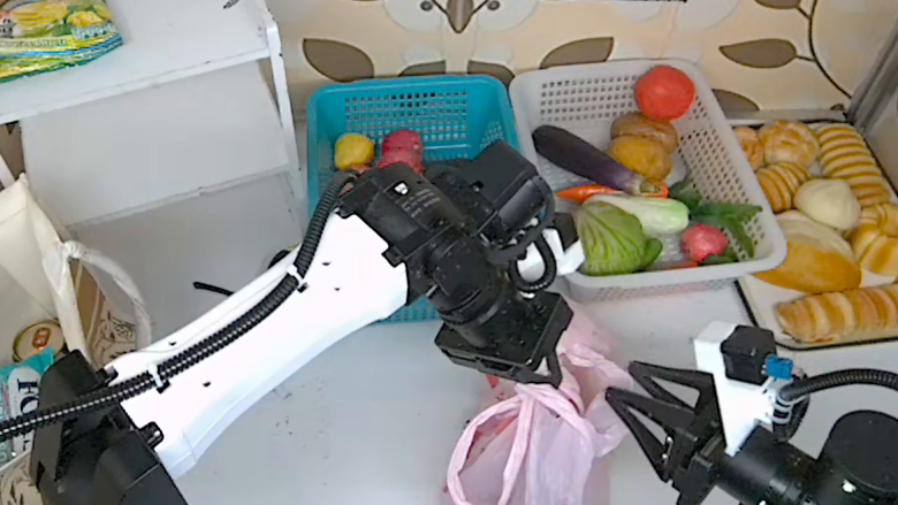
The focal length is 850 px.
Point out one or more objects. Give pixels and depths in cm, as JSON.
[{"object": "red tomato", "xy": [663, 92], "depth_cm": 111.2}, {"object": "white two-tier shelf", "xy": [104, 83], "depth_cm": 80.4}, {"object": "purple eggplant", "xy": [602, 168], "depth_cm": 110.9}, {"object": "bread tray", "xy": [859, 265], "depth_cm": 103.2}, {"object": "green snack bag", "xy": [40, 15], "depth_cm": 80.7}]
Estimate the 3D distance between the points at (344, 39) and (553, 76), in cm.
28.8
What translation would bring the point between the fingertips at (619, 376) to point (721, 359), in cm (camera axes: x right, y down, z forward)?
4.4, -3.3, -10.3
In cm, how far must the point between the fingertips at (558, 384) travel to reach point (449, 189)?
22.6
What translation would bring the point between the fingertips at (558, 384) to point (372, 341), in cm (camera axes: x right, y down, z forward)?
-15.2, -6.7, -18.3
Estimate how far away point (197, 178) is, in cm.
94.2
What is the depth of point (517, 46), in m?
1.168
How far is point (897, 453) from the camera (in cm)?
52.8
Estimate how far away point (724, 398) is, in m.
0.595
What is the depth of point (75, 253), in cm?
73.4
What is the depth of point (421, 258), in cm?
52.0
